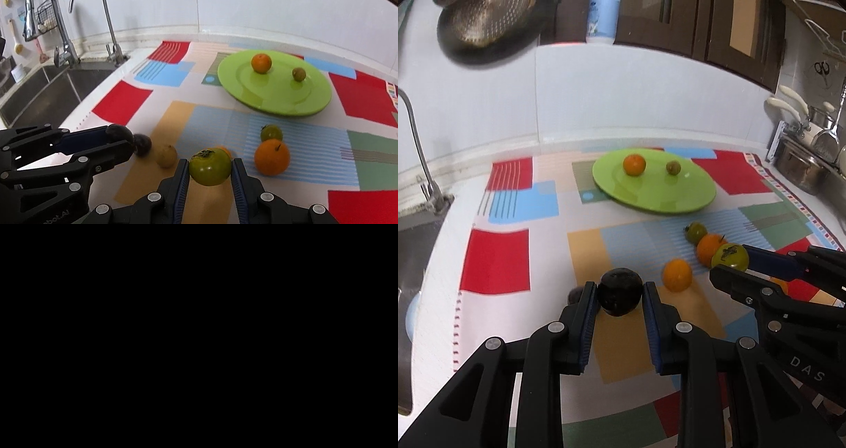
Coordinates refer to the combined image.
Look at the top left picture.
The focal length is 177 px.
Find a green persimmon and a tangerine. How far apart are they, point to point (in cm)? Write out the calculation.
Green persimmon: pixel (210, 167), depth ≈ 10.7 cm
Tangerine: pixel (262, 63), depth ≈ 31.5 cm
Offset in the image plane ≈ 16.5 cm
Depth offset = 31.5 - 10.7 = 20.8 cm
Distance = sqrt(offset in the image plane^2 + depth offset^2) = sqrt(16.5^2 + 20.8^2) = 26.5 cm
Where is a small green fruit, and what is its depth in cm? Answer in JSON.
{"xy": [270, 132], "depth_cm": 20.6}
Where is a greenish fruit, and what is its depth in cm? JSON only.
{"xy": [299, 73], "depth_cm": 30.2}
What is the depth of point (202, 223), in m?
0.152
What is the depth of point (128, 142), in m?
0.133
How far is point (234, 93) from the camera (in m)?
0.270
